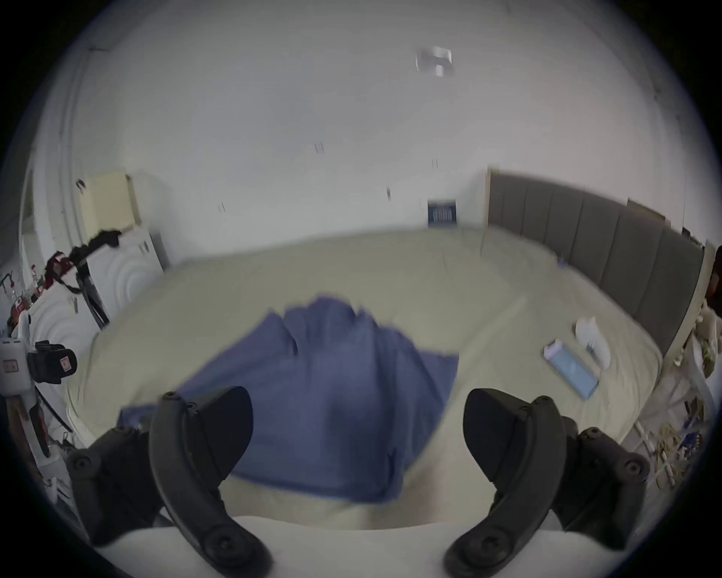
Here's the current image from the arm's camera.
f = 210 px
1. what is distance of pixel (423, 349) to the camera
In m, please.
Relative to the camera, pixel (423, 349) sits at a depth of 0.377 m.
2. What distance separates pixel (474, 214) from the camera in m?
The z-distance from the camera to pixel (474, 214) is 1.128 m.
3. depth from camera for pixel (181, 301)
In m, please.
Along the camera's viewing axis, pixel (181, 301) is 0.612 m out.
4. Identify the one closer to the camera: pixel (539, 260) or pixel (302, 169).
In this photo, of pixel (539, 260) and pixel (302, 169), the one closer to the camera is pixel (539, 260).
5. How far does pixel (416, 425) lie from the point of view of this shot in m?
The camera sees pixel (416, 425) at a depth of 0.244 m.
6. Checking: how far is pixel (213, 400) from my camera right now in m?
Pixel (213, 400) has a depth from the camera of 0.062 m.
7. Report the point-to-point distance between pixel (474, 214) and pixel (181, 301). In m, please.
In the real scene, pixel (474, 214) and pixel (181, 301) are separated by 1.536 m, point to point.
